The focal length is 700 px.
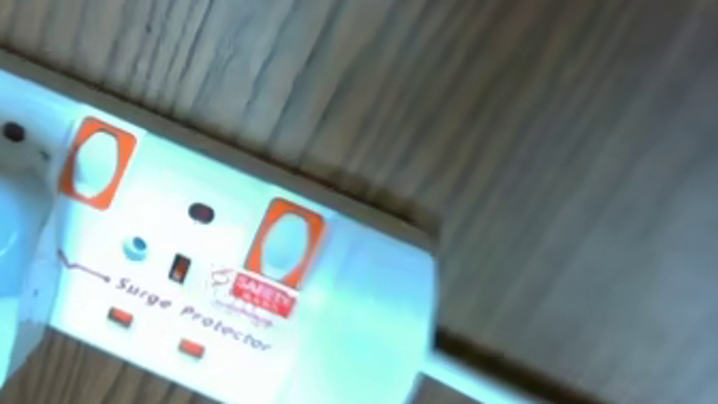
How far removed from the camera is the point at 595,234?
204mm

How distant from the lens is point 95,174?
173mm

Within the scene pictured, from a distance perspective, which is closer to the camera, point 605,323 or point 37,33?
point 37,33

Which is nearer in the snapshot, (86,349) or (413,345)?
(413,345)

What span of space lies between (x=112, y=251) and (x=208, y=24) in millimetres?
66

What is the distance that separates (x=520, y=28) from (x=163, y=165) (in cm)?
9.6

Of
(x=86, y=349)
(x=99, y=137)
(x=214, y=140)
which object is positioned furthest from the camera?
(x=86, y=349)

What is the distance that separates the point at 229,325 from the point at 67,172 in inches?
2.36

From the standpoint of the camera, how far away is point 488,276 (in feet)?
0.682

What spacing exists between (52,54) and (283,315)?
98 millimetres

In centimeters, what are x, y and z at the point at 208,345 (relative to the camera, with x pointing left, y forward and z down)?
(4.2, 18.8, 4.0)

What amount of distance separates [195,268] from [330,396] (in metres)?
0.053

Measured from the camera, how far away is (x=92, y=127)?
0.174m

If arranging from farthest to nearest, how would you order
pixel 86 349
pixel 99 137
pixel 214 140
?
pixel 86 349, pixel 214 140, pixel 99 137

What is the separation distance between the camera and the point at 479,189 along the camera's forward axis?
20.0 centimetres

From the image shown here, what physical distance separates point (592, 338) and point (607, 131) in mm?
60

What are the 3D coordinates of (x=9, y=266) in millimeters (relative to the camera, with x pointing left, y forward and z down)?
(81, 150, 15)

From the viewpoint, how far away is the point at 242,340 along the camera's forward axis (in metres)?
0.186

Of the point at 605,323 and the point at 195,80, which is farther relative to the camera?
the point at 605,323

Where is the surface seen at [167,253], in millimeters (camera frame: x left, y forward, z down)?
(51, 178, 13)

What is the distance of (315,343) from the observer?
0.186 m

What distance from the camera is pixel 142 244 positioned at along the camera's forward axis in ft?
0.583

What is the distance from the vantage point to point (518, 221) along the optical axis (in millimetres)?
203
